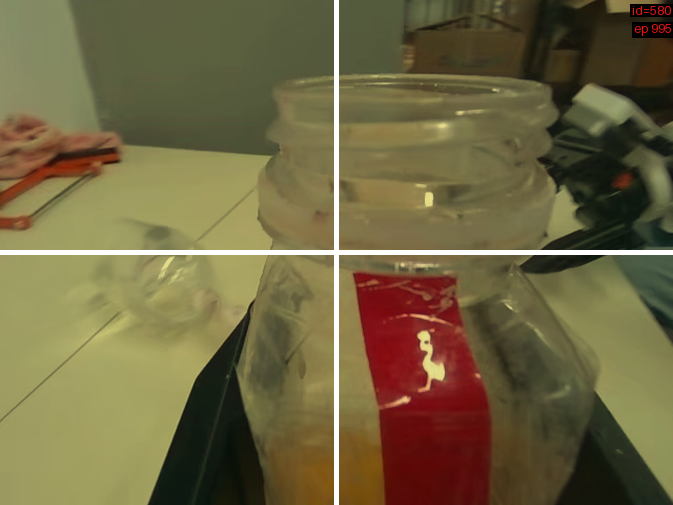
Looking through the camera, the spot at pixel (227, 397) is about 6 centimeters away.
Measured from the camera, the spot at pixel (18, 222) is 43 centimeters away.
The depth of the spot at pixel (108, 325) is 29 centimeters.
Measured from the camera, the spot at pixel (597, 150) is 27 centimeters away.
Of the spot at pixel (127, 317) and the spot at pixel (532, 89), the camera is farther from the spot at pixel (127, 317).
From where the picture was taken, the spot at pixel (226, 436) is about 6 centimeters away.
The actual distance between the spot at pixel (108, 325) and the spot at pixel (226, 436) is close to 28 centimeters.
